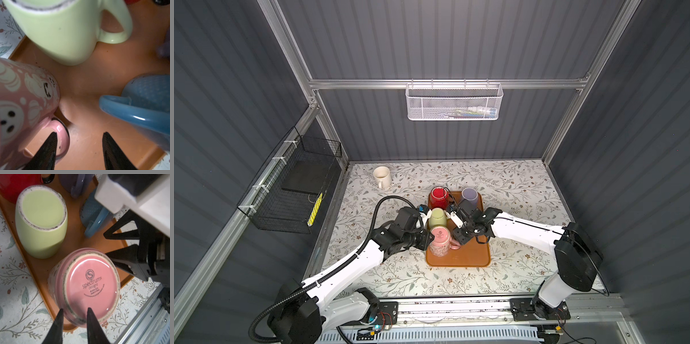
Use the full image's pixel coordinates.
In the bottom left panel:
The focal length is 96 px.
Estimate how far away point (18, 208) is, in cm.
10.6
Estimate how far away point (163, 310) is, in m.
0.32
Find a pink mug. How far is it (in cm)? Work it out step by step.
Position in the image: (86, 286)
Edge pixels: (58, 307), (115, 268)
Size in the image = sqrt((115 - 58)^2 + (307 - 268)^2) = 69 px
True size ≈ 7.8 cm
Depth = focal length * true size / size in the image = 96 * 7.8 / 69 = 10.9 cm
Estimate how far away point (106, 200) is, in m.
0.09
